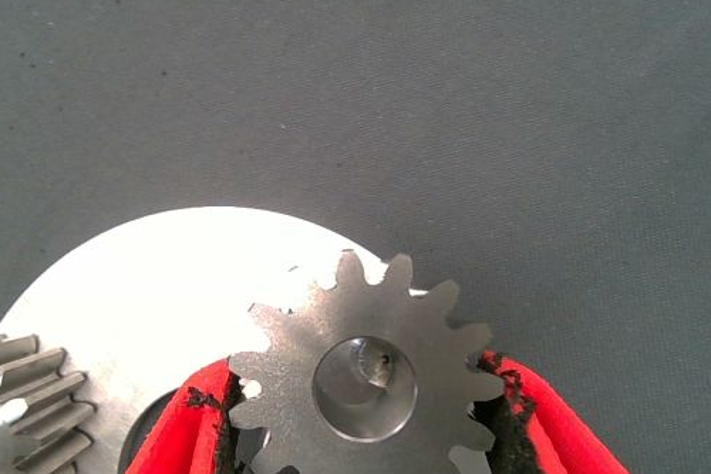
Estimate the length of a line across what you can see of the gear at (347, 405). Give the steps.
Physical size ≈ 3.9 cm
Endpoints: (253, 461), (485, 325)
Apparent size = √((485 − 253)² + (461 − 325)²) = 269 px
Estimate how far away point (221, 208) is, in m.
0.140
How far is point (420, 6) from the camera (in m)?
0.146
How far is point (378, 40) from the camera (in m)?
0.146
